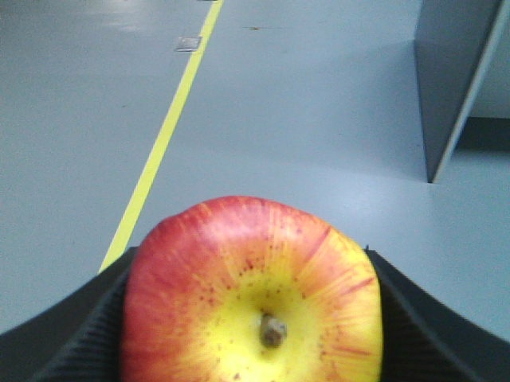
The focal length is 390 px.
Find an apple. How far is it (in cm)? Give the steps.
Location: (247, 290)
Opposite edges: (126, 289), (378, 289)
Apparent span = 378 - 126 = 252 px
Real span: about 6.4 cm
Distance from the camera = focal length * real span / apparent span = 390 * 6.4 / 252 = 9.9 cm
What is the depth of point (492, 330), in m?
1.012
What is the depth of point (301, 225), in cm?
10.6
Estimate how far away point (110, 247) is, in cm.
134.9
